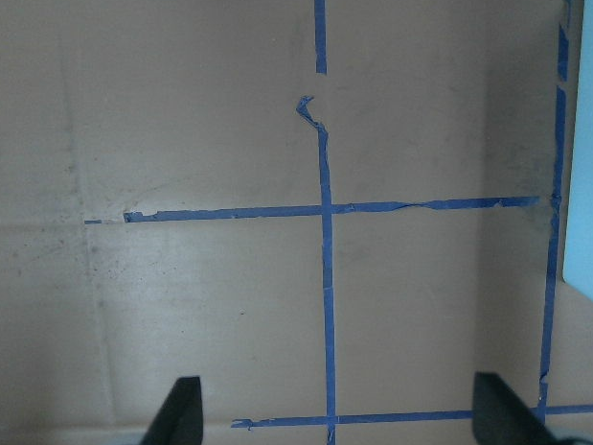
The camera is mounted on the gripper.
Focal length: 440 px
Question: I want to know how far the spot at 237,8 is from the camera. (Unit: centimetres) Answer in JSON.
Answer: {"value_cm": 42.2}

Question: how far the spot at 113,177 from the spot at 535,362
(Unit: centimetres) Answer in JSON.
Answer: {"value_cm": 49.5}

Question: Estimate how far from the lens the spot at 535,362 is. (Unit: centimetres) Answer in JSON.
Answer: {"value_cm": 48.4}

